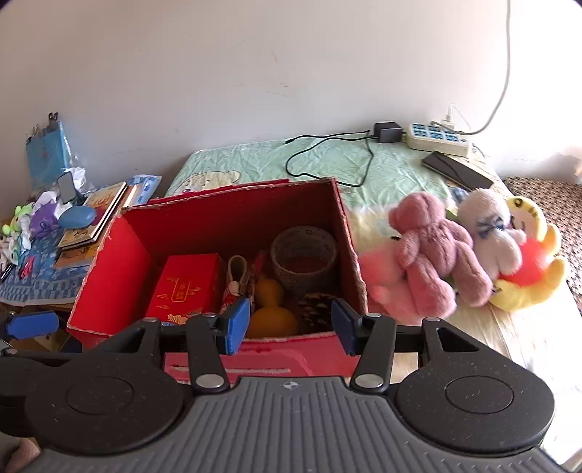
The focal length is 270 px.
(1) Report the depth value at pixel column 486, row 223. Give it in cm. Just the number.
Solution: 27.6
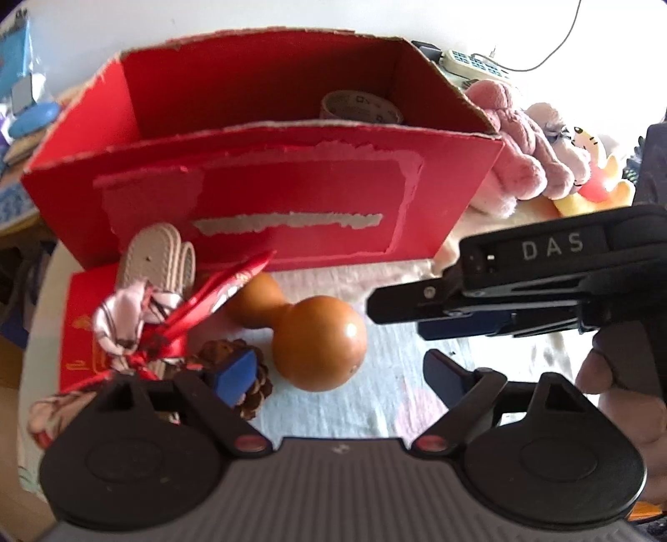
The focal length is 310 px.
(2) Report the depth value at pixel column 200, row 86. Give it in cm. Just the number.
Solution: 24.5
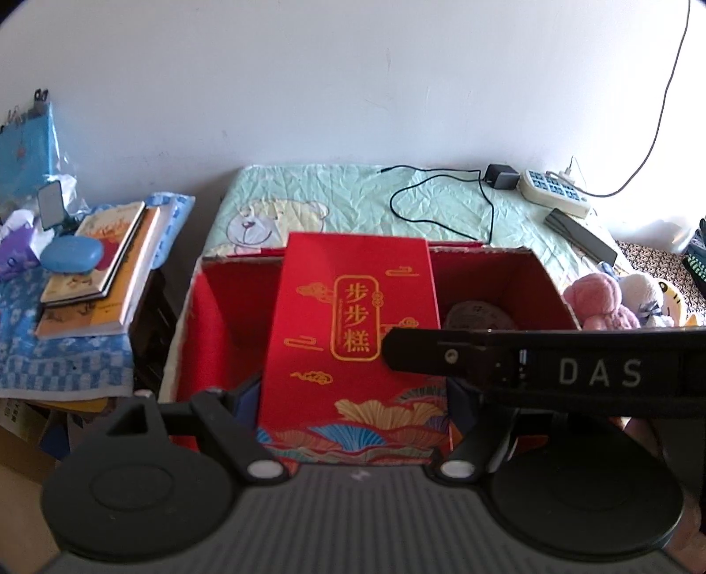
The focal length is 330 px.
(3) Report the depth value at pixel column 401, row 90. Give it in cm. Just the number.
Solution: 50.8
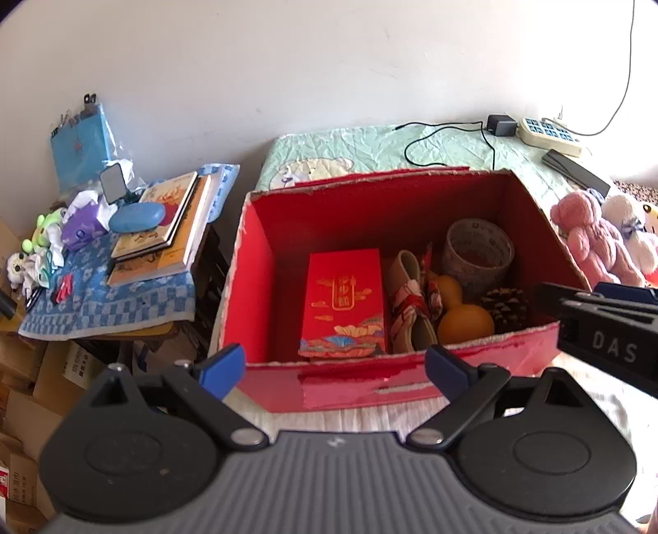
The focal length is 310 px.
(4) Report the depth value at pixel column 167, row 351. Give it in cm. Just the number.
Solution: 80.3
